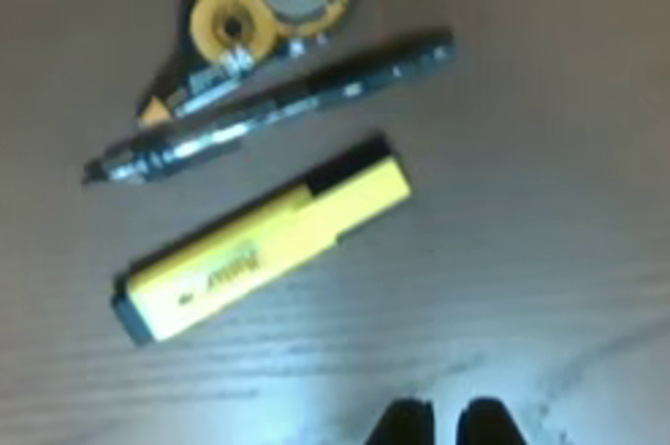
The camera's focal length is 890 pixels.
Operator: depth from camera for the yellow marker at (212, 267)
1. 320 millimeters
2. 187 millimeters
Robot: 1
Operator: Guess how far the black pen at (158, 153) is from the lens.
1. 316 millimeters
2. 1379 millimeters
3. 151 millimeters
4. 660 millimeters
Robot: 1
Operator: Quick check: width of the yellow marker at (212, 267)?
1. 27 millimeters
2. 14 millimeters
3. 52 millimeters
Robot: 1
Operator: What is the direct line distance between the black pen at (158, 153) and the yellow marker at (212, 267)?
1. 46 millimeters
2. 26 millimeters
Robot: 1
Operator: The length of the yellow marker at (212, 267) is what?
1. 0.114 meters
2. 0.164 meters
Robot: 1
